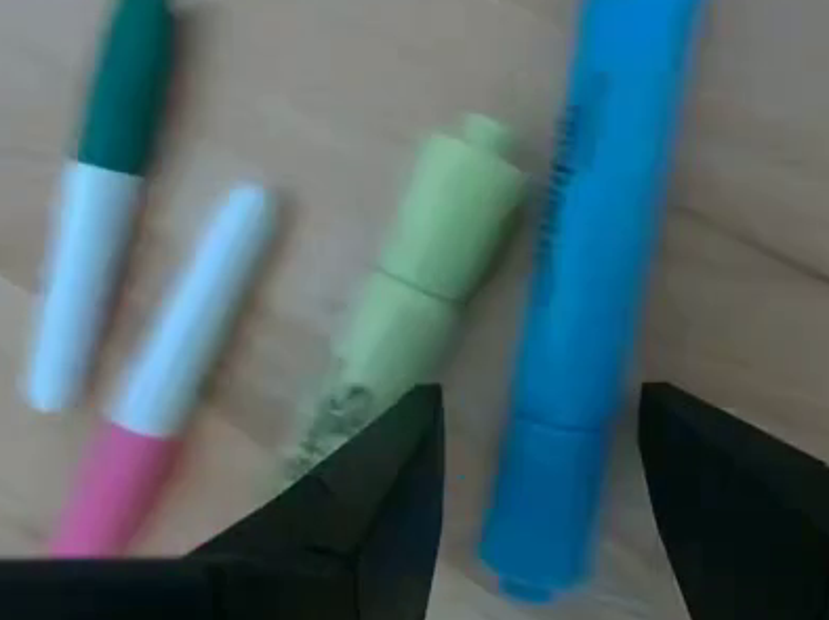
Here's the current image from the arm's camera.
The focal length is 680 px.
If the picture were reflected across its vertical centre line, is the blue marker located at (602, 219) then to the right or left of the green marker located at (405, 303)? Return JSON.
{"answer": "left"}
Were the blue marker located at (602, 219) swapped with the green marker located at (405, 303), would the blue marker located at (602, 219) move toward the left side of the frame? Return JSON.
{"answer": "yes"}
